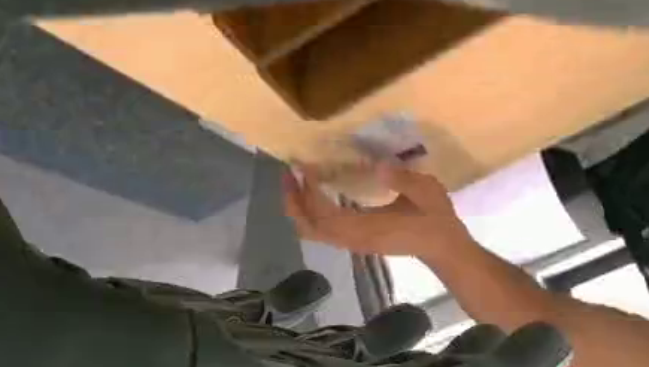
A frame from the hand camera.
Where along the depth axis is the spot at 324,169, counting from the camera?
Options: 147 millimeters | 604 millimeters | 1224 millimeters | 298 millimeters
604 millimeters
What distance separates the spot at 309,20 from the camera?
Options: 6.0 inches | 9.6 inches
9.6 inches
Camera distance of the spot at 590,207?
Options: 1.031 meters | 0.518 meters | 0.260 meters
1.031 meters
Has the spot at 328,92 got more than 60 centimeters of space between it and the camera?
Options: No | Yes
No
